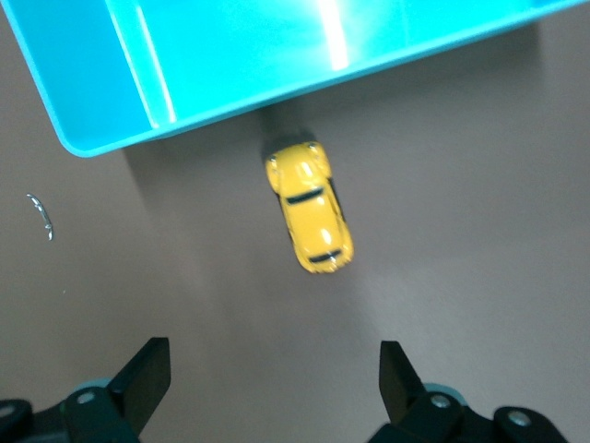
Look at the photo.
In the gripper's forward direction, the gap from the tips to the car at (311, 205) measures 99 millimeters.
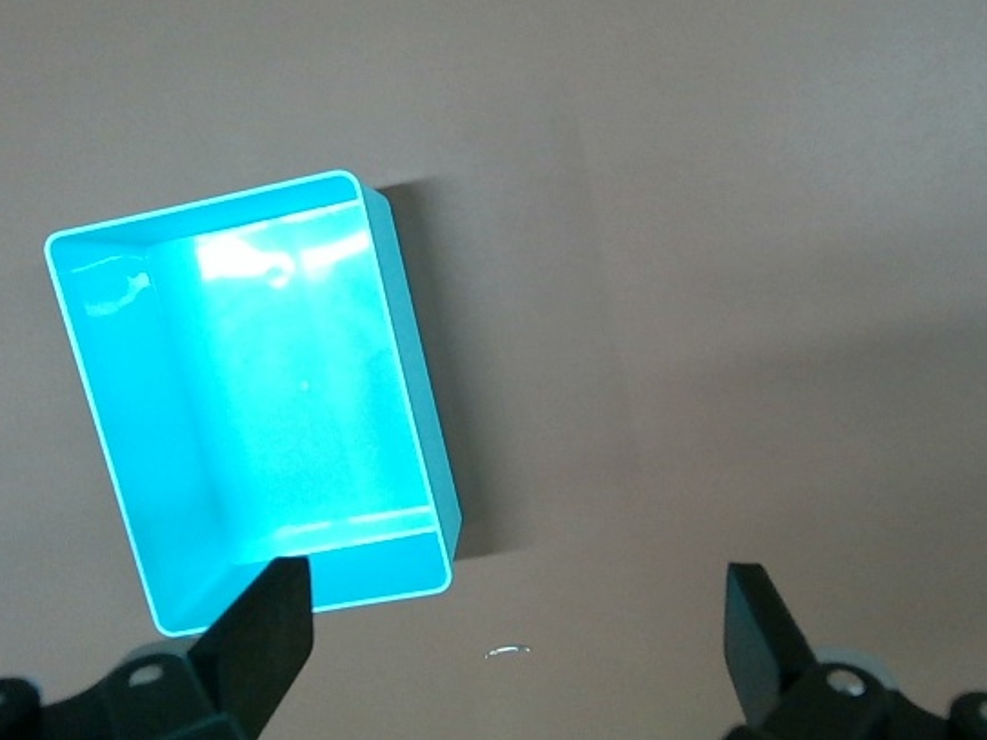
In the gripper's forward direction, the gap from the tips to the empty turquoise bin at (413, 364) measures 410 millimeters.
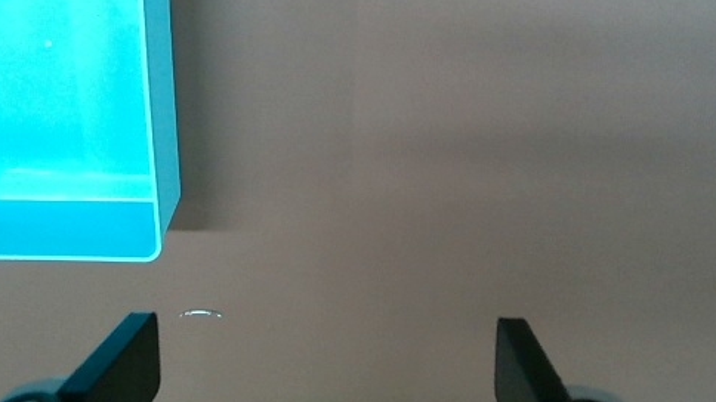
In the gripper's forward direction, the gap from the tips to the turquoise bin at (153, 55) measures 308 millimeters.
